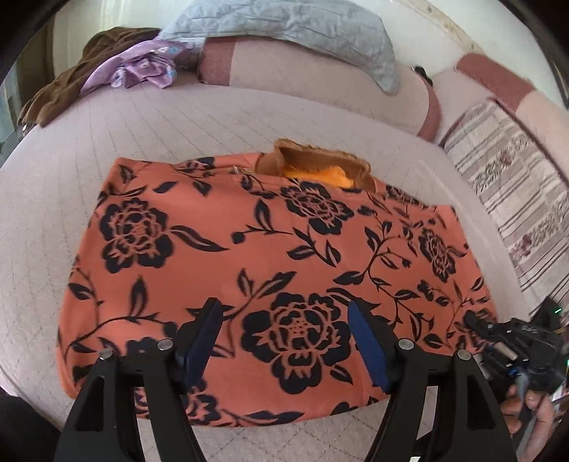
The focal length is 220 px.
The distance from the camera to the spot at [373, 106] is 0.526 meters.
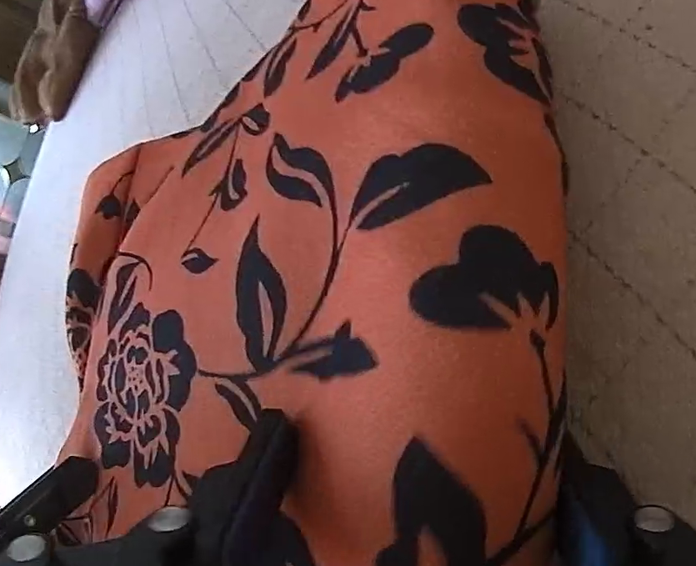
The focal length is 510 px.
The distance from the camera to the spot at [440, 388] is 0.089 meters.
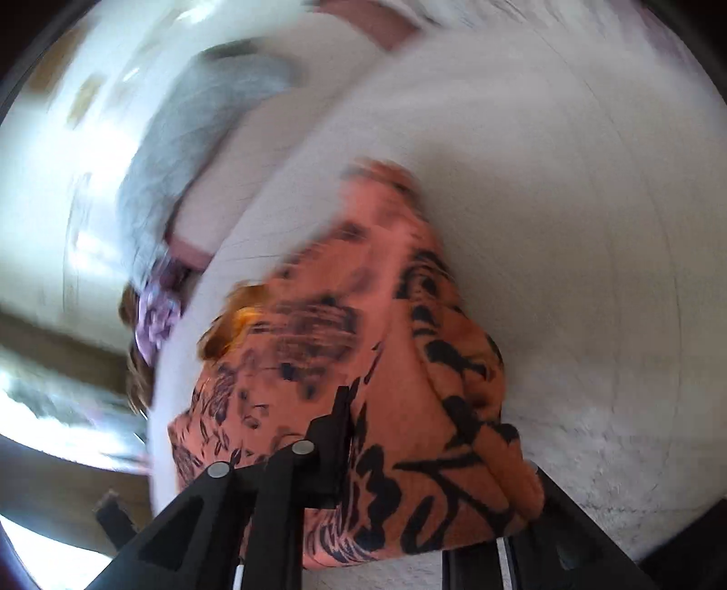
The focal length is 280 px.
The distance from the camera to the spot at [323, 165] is 0.327 meters.
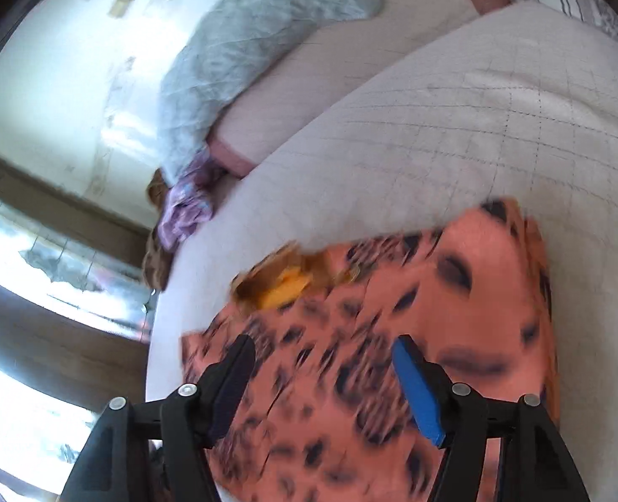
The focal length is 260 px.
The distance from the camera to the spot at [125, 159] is 1.187 meters.
